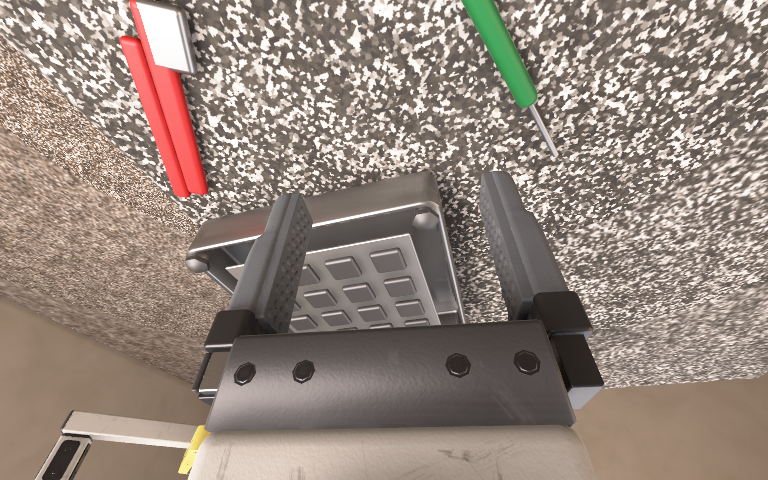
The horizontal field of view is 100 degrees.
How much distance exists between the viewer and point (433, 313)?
47.4 centimetres

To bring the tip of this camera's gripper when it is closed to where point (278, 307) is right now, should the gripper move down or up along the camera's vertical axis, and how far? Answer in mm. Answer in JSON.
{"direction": "down", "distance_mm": 37}

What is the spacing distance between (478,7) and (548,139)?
0.482ft

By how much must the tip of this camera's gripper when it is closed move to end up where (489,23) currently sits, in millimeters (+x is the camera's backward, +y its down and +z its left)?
(-109, -143, -75)

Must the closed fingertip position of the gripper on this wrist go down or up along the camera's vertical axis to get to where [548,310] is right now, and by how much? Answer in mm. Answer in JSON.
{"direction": "down", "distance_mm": 33}

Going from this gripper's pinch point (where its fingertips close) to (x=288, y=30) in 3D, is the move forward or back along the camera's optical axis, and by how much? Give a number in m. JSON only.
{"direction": "forward", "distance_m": 0.130}

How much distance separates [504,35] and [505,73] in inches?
1.14

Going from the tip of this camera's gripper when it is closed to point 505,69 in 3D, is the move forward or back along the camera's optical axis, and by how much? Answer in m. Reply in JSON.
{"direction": "forward", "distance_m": 0.133}

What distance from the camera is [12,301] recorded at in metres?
2.13

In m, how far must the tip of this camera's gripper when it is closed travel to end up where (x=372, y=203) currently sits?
0.21

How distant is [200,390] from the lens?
7.6 centimetres

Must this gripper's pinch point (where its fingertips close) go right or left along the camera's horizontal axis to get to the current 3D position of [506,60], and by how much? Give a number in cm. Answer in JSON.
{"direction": "right", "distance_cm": 9.4}

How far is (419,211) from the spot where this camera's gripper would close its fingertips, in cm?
19.3

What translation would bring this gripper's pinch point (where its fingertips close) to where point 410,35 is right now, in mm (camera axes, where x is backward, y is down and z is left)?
(-131, -148, -19)

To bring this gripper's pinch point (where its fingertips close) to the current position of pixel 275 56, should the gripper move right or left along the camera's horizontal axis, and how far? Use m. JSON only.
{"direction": "left", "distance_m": 0.095}

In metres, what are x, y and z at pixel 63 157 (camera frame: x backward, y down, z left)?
(-1.290, -0.329, 1.278)

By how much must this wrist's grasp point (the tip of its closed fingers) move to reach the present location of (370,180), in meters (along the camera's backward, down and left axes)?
(-0.240, -0.051, 0.018)

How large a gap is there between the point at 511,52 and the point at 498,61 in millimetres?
11

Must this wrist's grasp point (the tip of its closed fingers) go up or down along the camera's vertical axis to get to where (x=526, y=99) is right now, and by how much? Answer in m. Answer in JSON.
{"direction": "up", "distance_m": 0.105}

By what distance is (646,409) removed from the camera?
2.79 m
